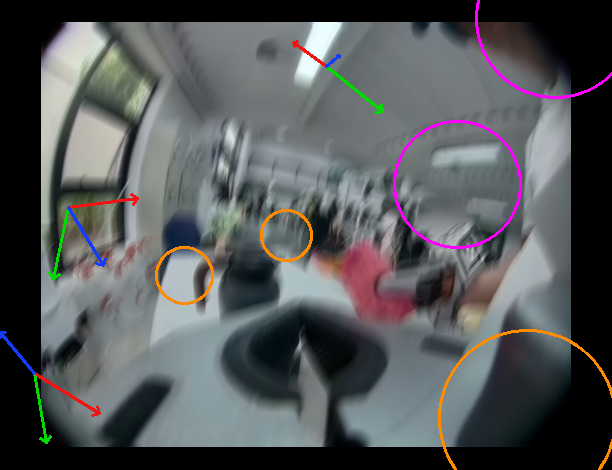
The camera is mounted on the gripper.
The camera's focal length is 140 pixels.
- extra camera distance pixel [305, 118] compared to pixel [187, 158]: 0.78 m.
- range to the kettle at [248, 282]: 0.22 m.
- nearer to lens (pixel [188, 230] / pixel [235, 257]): Pixel [235, 257].
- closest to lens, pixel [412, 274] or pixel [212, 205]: Pixel [412, 274].
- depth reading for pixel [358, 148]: 2.81 m.
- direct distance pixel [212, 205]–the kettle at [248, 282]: 2.87 m.
